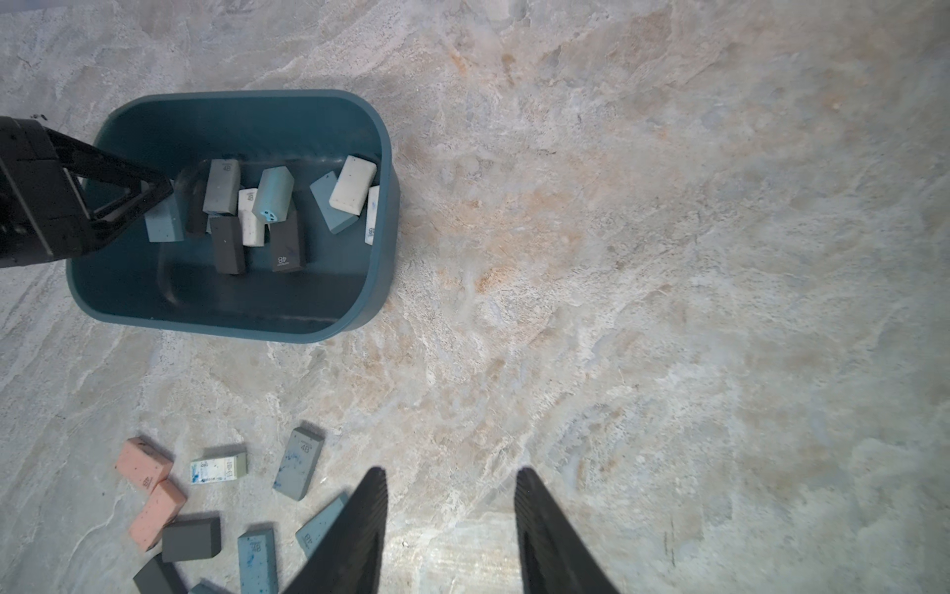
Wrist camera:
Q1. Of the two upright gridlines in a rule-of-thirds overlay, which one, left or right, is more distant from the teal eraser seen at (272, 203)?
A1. right

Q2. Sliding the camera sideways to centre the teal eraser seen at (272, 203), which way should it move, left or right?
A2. left

